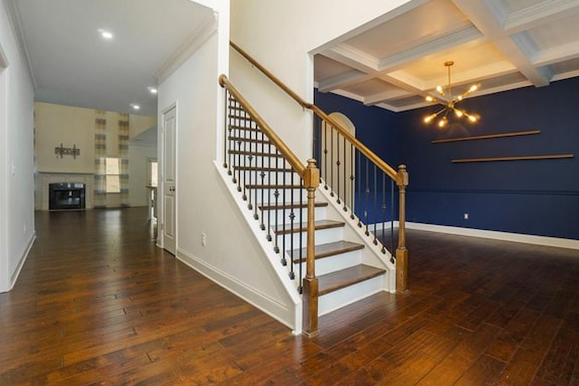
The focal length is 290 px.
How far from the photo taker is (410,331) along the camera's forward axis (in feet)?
6.66

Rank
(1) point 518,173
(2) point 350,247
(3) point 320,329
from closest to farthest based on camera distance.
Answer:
1. (3) point 320,329
2. (2) point 350,247
3. (1) point 518,173

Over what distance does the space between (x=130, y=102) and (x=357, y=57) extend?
473 cm

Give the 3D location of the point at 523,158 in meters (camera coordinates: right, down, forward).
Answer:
(4.16, -0.61, 5.04)

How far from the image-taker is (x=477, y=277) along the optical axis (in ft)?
10.5

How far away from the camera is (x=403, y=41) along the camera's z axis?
390cm

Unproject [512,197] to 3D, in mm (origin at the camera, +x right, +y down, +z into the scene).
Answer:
(4083, 72, 5223)

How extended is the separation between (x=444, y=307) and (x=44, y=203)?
12002 mm

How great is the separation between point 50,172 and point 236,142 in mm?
9665

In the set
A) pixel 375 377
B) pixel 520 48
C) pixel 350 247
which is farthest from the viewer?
pixel 520 48

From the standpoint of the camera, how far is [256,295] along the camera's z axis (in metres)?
2.42

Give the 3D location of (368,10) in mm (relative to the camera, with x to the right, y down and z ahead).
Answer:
(804, -1836, 2885)

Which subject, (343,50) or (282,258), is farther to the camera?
(343,50)

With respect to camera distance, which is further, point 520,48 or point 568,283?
point 520,48

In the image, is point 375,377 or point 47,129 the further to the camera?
point 47,129

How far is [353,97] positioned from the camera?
6.20m

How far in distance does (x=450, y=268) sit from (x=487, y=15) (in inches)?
111

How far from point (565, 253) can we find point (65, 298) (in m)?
6.24

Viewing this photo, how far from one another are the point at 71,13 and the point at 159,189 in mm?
2324

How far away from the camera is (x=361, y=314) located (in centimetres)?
229

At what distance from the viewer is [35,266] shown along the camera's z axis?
3445 millimetres

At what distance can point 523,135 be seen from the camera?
509 cm

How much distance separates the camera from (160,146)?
447 cm
